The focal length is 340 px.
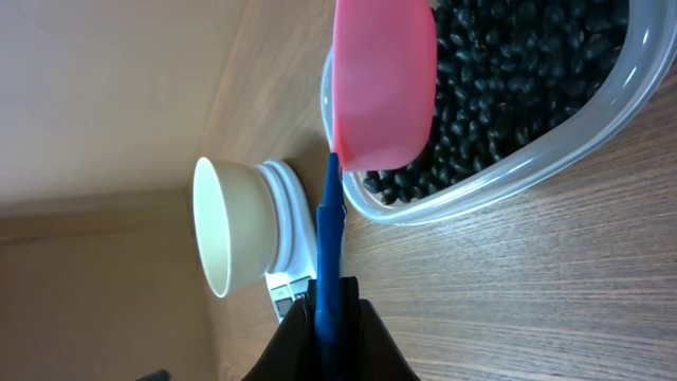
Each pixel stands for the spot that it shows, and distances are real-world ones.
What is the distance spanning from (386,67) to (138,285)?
112.0 cm

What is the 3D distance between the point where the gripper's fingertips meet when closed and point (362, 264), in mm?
239

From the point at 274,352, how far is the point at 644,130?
173 millimetres

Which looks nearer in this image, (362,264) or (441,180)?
(441,180)

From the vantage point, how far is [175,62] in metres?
0.598

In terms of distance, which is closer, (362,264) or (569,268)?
(569,268)

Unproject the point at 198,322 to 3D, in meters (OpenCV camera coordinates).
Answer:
(-0.418, 0.405, 1.045)

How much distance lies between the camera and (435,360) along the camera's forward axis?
26.2cm

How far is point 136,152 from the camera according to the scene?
85.7cm

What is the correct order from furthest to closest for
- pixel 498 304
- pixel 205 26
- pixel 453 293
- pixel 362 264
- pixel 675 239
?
pixel 205 26
pixel 362 264
pixel 453 293
pixel 498 304
pixel 675 239

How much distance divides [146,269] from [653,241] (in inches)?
45.26

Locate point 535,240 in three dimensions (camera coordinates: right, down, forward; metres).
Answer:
(0.111, 0.028, 0.188)

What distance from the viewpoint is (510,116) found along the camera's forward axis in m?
0.156

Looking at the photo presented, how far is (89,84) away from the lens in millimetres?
592

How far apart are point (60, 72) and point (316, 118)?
1.572 feet

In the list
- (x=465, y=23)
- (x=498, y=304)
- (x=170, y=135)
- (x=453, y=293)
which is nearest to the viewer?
(x=465, y=23)

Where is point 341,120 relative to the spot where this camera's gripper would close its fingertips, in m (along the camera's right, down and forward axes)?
(0.002, -0.060, 0.027)

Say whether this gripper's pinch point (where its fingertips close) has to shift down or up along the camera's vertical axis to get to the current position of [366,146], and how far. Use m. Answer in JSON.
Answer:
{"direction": "up", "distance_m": 0.051}

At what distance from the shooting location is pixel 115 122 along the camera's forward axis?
71.6 cm

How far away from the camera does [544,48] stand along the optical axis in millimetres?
144

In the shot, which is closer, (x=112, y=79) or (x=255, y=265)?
(x=255, y=265)

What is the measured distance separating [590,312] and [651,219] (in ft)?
0.178

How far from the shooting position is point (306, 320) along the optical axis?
0.078 metres

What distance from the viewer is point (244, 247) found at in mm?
352

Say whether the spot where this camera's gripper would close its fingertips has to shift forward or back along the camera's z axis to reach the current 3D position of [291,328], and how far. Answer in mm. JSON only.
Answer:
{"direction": "back", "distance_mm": 21}

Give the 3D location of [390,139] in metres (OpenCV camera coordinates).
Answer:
(0.020, -0.018, 0.125)

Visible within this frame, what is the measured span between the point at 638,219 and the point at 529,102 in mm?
71
